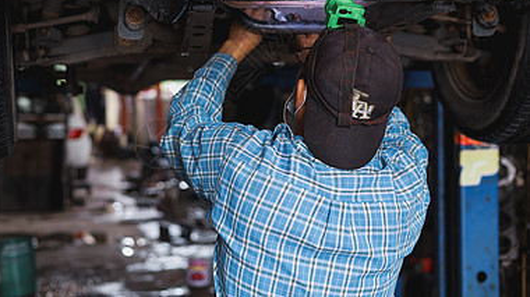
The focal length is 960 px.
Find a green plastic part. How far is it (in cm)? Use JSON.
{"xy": [343, 11], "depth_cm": 190.5}
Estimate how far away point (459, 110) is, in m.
2.81
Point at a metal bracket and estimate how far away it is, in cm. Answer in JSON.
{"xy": [198, 29], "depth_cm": 216.5}
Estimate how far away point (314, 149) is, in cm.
182.6
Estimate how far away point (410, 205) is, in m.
1.90
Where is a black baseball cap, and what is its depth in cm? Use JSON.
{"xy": [349, 94], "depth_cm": 176.3}
